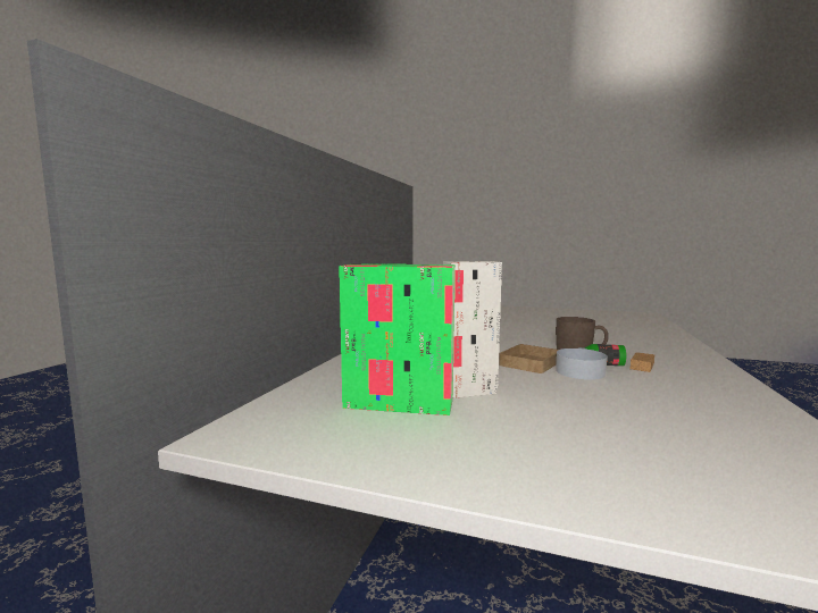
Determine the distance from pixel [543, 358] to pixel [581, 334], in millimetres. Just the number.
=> 114
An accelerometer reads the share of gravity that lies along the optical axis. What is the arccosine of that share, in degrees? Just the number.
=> 81
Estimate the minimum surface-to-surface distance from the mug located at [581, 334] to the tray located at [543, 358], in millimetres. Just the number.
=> 57
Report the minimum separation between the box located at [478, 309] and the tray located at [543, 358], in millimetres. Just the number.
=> 153
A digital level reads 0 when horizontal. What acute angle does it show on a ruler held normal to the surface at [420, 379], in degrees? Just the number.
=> 0
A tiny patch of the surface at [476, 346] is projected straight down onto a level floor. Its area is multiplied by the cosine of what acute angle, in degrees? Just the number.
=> 90
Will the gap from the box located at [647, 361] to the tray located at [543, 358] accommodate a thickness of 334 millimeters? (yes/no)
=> no
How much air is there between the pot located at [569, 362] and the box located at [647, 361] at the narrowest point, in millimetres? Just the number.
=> 74
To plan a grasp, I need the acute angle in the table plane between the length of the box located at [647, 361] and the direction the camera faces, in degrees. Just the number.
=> 35
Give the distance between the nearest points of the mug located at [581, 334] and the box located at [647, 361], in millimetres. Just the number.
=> 70
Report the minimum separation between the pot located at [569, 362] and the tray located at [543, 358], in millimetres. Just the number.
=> 11
